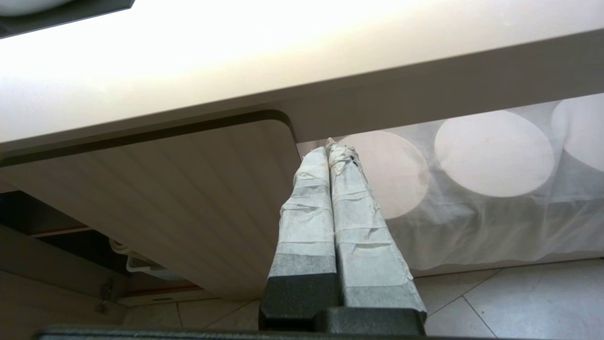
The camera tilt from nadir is 37°.
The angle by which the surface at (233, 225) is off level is 88°.
